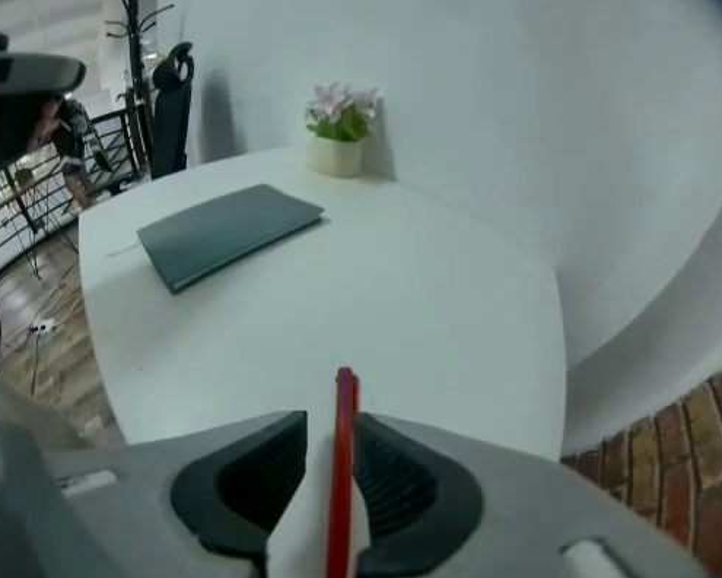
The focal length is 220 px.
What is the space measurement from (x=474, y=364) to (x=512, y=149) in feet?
1.379

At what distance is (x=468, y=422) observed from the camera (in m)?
0.156

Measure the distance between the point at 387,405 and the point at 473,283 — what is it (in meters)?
0.207

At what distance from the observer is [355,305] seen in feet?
0.706

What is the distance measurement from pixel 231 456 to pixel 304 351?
12.2 centimetres

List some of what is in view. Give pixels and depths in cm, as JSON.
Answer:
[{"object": "desk", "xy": [433, 314], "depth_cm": 23.0}]

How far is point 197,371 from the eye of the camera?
0.439 feet

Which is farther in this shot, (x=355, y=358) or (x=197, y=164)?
(x=197, y=164)

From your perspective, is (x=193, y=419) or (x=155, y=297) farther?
(x=155, y=297)

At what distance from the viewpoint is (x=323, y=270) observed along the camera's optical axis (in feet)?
0.793

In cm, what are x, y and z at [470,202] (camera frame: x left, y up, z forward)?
(-24.3, 19.1, 45.8)

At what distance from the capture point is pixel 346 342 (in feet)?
0.606

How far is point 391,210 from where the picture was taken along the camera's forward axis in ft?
1.289

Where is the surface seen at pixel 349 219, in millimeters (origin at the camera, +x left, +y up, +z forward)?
(17, 108, 337)

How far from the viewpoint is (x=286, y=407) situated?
0.136m

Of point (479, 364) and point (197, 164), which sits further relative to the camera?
point (197, 164)

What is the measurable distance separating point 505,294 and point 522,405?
0.160m

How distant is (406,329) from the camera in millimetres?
208
